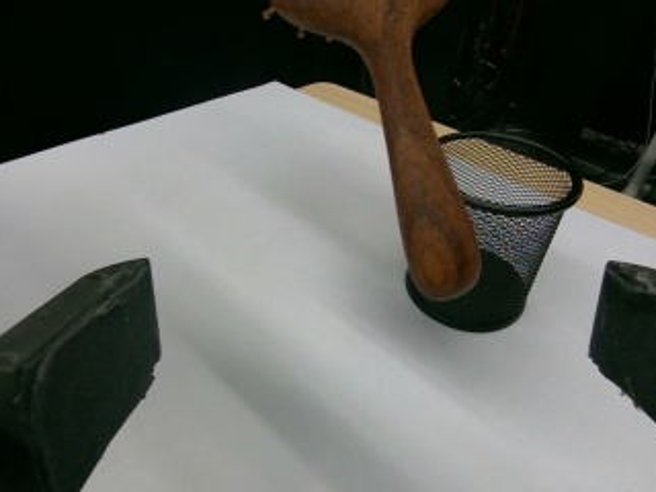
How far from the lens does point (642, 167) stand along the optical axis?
1.39 m

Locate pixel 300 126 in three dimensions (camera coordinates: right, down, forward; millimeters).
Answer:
(-31, -137, 510)

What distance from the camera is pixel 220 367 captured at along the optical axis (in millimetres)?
259

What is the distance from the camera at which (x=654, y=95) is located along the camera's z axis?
1.47m

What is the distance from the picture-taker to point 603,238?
1.181ft

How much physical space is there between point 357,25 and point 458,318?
18.5cm

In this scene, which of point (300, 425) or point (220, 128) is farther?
point (220, 128)

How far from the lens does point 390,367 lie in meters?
0.26

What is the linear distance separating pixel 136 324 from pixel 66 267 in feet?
0.95

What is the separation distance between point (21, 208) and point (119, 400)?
1.249ft

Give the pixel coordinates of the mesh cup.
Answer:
[505, 226]

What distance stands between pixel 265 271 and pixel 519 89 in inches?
68.72

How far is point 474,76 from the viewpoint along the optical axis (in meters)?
1.82

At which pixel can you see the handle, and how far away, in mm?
(423,185), 173 mm

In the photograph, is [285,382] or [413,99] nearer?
[413,99]

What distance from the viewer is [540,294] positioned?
0.31 m

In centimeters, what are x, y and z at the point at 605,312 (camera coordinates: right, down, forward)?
(5.0, 1.2, 8.0)

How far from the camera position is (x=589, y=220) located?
1.246ft

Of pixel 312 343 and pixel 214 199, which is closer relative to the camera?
pixel 312 343
